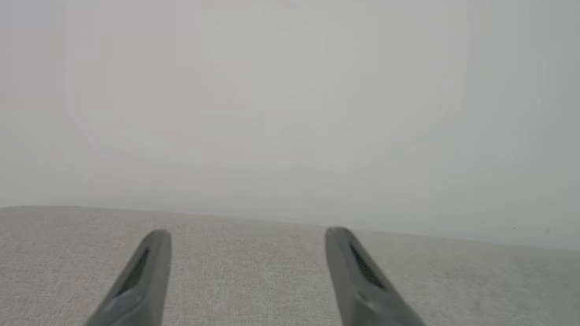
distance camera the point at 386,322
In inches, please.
2.8in.

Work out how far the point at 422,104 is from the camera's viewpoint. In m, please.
0.619m.

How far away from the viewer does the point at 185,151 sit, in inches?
23.0in.

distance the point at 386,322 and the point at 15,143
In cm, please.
63.3cm.

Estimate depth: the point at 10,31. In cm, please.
48.1cm.

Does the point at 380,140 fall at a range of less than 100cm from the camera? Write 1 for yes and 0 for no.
1

